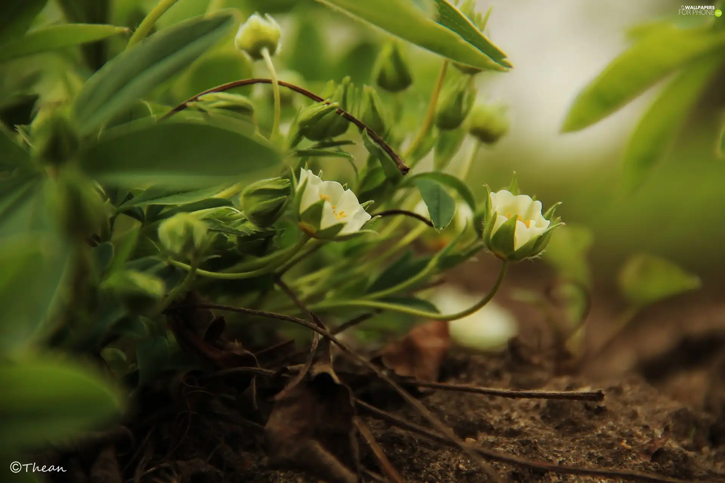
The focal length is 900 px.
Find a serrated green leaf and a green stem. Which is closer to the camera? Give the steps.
Serrated green leaf: pixel (177, 156), depth ≈ 15.7 cm
Green stem: pixel (415, 311), depth ≈ 20.3 cm
Compare the depths: 15.7 < 20.3
Closer to the camera: serrated green leaf
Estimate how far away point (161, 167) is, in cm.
15.8
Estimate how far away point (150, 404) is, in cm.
20.4
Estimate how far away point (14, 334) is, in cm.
14.1
